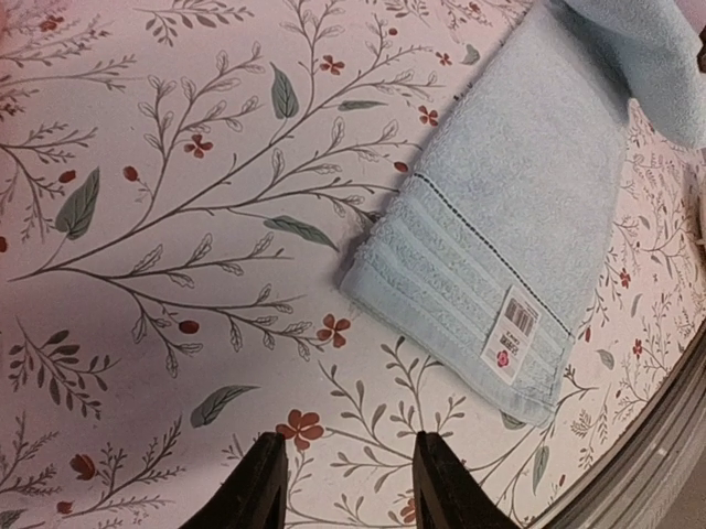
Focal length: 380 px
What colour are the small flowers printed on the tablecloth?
Reddish brown

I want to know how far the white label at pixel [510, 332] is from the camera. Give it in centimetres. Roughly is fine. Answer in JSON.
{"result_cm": 19}

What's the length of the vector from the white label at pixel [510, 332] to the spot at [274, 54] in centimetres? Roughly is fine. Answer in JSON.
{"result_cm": 20}

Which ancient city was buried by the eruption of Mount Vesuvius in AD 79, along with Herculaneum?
The Roman city of Pompeii was buried by that eruption.

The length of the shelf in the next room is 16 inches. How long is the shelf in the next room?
16 inches

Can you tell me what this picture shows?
A folded pale blue towel with a barcode sticker lies on a cloth printed with leaves and flowers, with two black gripper fingers at the bottom edge.

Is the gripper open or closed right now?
The gripper is open, with a gap between its two black fingers.

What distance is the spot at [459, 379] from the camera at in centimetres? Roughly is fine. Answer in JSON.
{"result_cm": 18}

